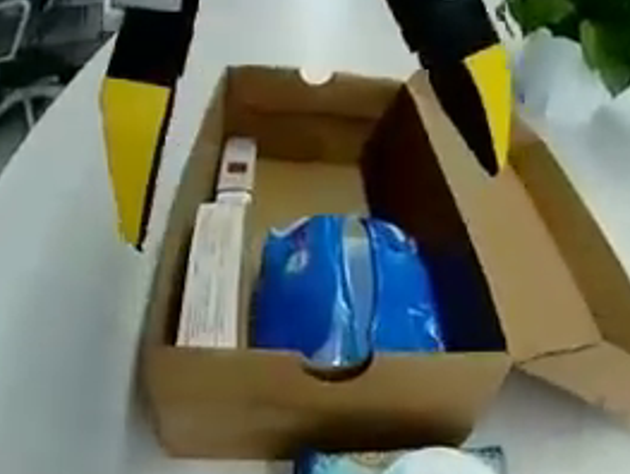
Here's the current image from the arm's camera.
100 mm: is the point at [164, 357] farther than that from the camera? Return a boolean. true
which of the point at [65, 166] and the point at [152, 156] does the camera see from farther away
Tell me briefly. The point at [65, 166] is further.
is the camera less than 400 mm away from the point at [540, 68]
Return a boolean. false
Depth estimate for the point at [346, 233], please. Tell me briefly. It's about 293 mm away.
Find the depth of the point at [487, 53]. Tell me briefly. That's 163 mm.
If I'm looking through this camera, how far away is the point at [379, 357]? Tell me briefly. Maybe 191 mm.
